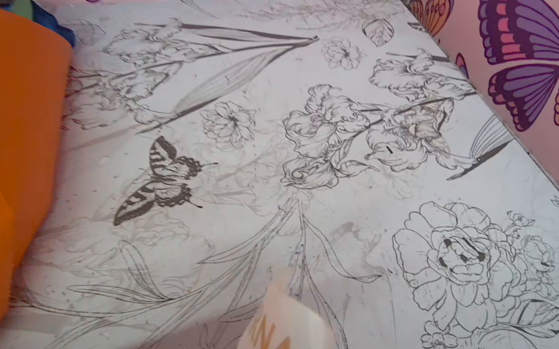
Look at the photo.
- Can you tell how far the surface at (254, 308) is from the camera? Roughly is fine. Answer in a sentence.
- Along the camera's viewing axis, the surface at (254, 308) is 23 cm out.
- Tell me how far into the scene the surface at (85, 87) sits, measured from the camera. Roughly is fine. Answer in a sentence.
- The distance from the camera to the surface at (85, 87) is 37 cm.
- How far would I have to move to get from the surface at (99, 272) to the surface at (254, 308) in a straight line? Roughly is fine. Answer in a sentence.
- The Euclidean distance from the surface at (99, 272) to the surface at (254, 308) measures 12 cm.
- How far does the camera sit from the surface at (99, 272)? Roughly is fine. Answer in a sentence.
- The estimated depth of the surface at (99, 272) from the camera is 25 cm.
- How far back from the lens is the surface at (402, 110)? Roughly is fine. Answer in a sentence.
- The surface at (402, 110) lies at roughly 35 cm from the camera.
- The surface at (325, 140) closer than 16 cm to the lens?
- No.
